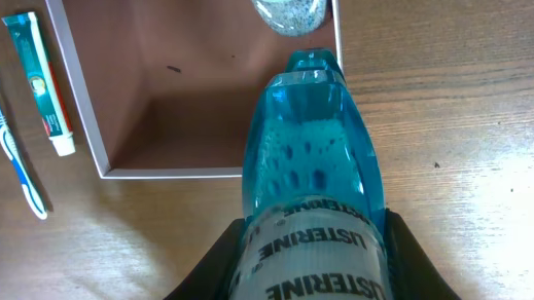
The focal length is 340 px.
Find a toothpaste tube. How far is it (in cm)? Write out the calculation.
Pixel: (22, 23)
Edges: (18, 14), (71, 152)
Size in pixels = √((71 - 18)² + (152 - 14)²) = 148 px
True size ≈ 14.5 cm
Distance from the camera = focal length × true size / size in pixels = 340 × 14.5 / 148 = 33.3 cm
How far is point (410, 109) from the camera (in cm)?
29.8
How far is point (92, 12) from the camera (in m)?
0.259
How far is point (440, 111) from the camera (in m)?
0.295
